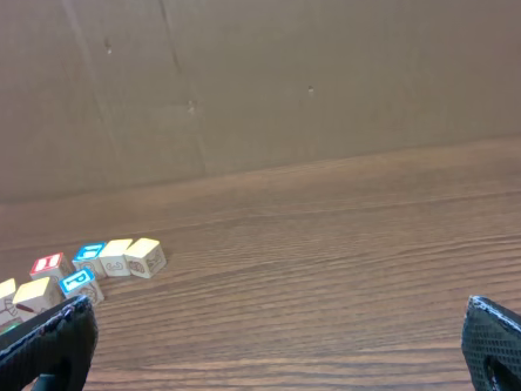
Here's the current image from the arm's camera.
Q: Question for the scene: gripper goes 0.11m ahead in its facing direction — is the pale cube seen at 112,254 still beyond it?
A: yes
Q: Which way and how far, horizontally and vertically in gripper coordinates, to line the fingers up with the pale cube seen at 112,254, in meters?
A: left 0.185m / down 0.181m
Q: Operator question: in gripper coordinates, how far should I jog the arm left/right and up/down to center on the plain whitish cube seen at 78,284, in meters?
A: left 0.203m / down 0.186m
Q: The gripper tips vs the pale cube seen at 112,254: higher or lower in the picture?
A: lower
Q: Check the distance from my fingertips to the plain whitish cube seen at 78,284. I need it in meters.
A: 0.359m
